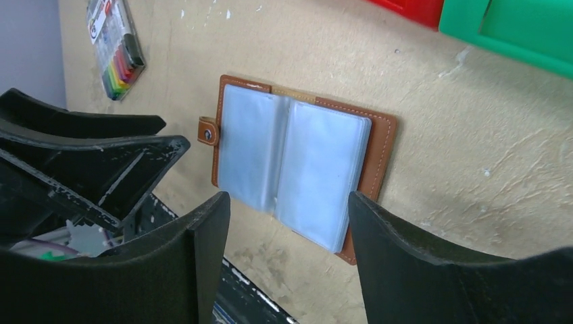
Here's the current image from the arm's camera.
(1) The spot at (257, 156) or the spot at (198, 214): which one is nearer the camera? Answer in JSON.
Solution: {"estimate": "spot at (198, 214)"}
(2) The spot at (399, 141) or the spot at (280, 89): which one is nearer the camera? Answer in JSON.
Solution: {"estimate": "spot at (399, 141)"}
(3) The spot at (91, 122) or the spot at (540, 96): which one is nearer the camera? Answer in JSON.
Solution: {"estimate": "spot at (540, 96)"}
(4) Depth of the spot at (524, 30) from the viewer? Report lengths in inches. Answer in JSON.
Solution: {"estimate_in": 3.8}
